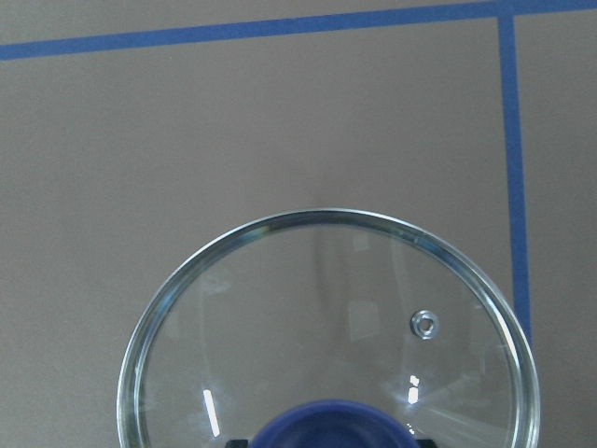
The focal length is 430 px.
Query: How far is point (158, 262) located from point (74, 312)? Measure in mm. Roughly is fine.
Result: 67 mm
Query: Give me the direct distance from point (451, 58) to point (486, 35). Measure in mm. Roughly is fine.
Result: 26 mm
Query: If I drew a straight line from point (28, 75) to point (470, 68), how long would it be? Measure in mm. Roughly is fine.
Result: 285 mm
